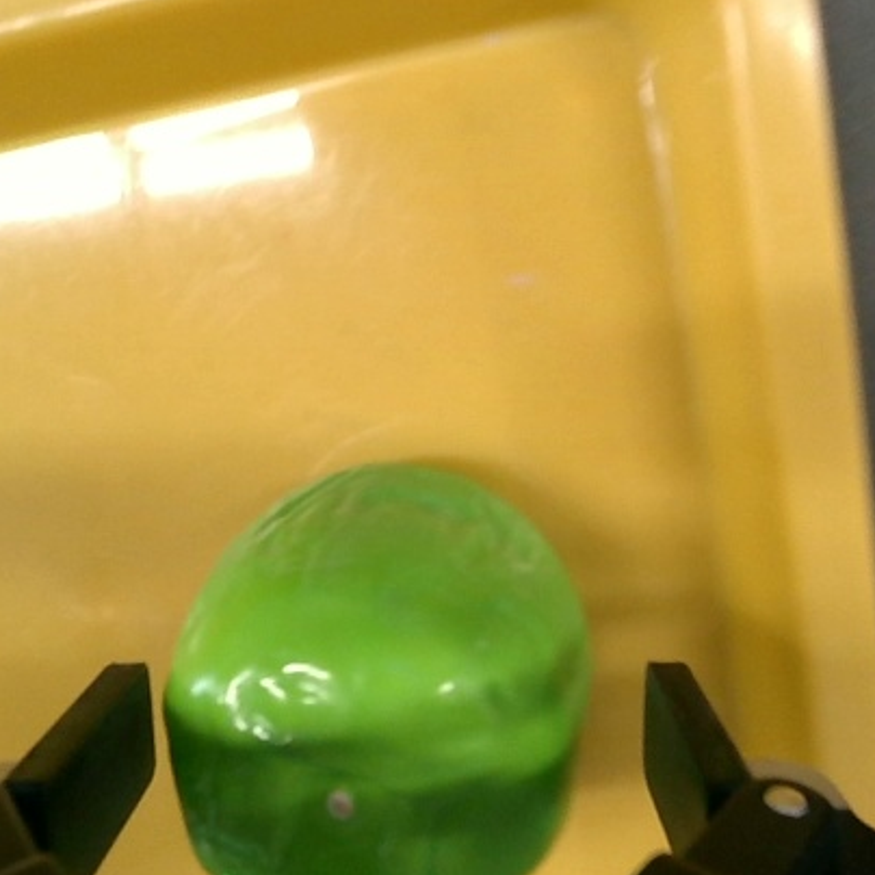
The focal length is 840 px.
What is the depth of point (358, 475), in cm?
15.4
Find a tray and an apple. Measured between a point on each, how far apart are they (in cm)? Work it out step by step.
Tray: pixel (386, 265), depth: about 17.7 cm
Apple: pixel (377, 685), depth: about 11.9 cm
Offset in the image plane: about 6.9 cm
Depth offset = 17.7 - 11.9 = 5.8 cm
Total distance = sqrt(offset in the image plane^2 + depth offset^2) = sqrt(6.9^2 + 5.8^2) = 9.0 cm
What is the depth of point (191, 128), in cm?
17.7
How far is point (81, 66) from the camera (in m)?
0.164
